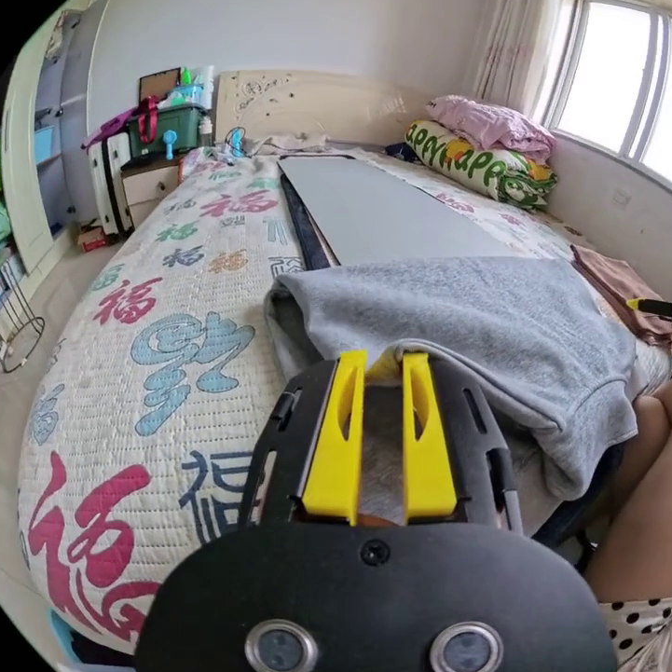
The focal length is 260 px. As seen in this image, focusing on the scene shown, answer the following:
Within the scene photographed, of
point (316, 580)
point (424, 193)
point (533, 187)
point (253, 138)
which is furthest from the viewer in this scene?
point (253, 138)

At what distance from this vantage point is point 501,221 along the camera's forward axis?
2.770ft

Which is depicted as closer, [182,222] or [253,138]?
[182,222]

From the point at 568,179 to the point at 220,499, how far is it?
2111 millimetres

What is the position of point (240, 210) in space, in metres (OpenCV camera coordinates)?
(-0.272, -0.340, 0.660)

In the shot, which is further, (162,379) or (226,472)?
(162,379)

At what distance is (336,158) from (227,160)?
0.616 meters

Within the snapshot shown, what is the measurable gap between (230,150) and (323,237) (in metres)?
1.414

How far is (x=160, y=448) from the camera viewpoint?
0.680 ft

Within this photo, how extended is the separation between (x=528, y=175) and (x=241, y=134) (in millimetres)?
1775

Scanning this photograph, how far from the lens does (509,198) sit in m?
1.193

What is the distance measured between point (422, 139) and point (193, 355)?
203.6cm

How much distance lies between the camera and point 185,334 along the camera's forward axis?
32.7 centimetres

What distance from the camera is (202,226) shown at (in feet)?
1.916

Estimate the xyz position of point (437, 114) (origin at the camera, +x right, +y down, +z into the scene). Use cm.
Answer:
(64.5, -161.9, 139.7)

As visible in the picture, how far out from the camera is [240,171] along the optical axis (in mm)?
1080

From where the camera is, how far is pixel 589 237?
1030 millimetres

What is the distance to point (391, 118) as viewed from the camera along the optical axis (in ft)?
5.770

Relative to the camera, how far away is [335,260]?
17.67 inches

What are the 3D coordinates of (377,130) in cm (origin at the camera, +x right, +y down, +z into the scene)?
(27.5, -173.1, 180.9)

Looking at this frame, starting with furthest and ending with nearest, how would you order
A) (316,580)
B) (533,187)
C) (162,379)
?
(533,187) → (162,379) → (316,580)

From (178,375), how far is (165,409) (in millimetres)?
48

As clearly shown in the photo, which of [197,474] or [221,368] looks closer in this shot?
[197,474]
